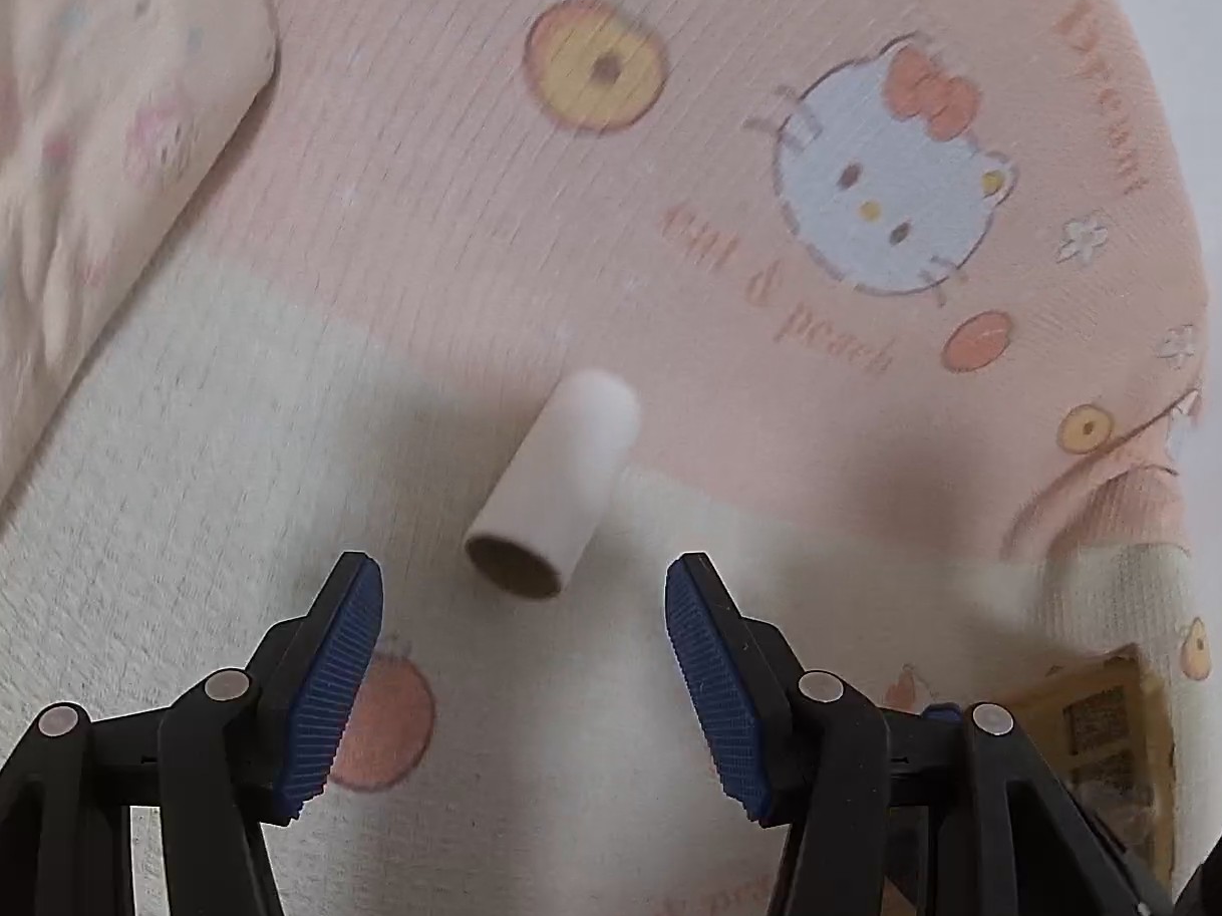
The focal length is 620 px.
Determine whether the white paper roll is narrower than 3 centimetres. -> No.
From where this photo was taken, how far away is the white paper roll (centimetres)? -> Roughly 22.7 centimetres.
In the real world, how long is the white paper roll (centimetres)? -> Roughly 10.4 centimetres.
